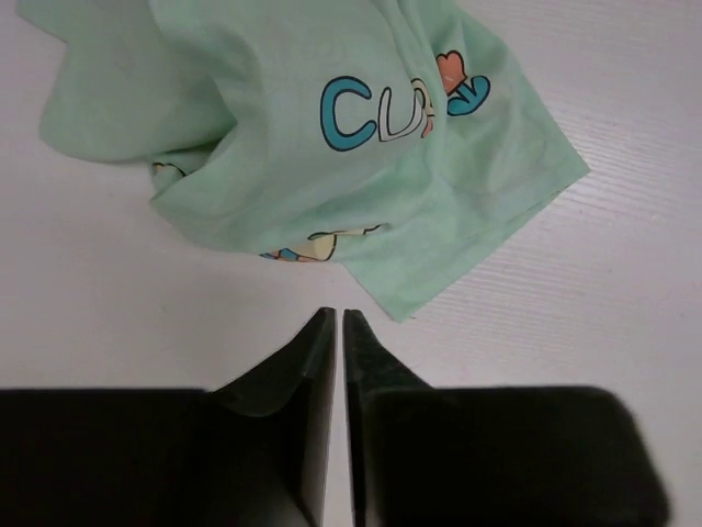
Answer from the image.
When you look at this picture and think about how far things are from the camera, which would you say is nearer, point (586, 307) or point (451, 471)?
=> Of point (586, 307) and point (451, 471), nearest the camera position is point (451, 471).
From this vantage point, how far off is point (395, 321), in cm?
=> In camera coordinates, point (395, 321) has a depth of 26.0 cm.
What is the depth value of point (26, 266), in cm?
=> The range from the camera to point (26, 266) is 25.8 cm.
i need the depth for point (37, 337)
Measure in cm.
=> Point (37, 337) has a depth from the camera of 26.6 cm.
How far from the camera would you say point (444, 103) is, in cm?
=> From the viewpoint of this photo, point (444, 103) is 23.6 cm away.
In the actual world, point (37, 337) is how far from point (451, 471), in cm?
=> The distance from point (37, 337) to point (451, 471) is 31.4 cm.
